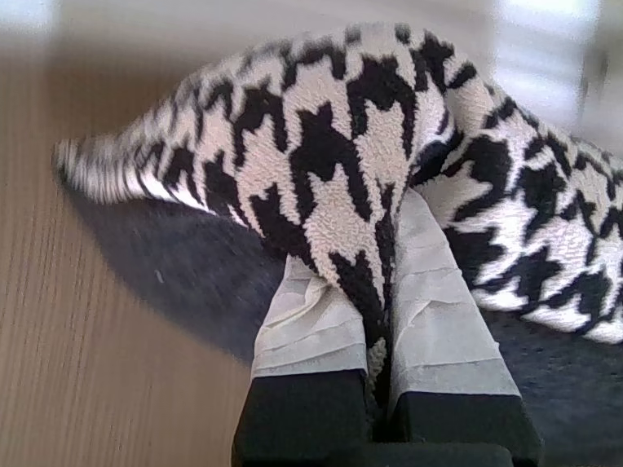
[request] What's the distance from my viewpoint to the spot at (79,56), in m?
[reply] roughly 0.411 metres
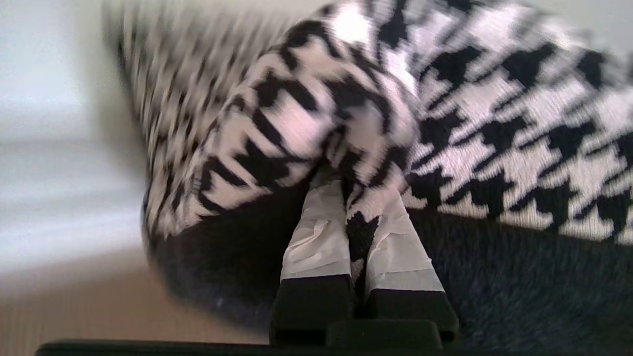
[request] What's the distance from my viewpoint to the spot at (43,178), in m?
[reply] roughly 0.233 metres
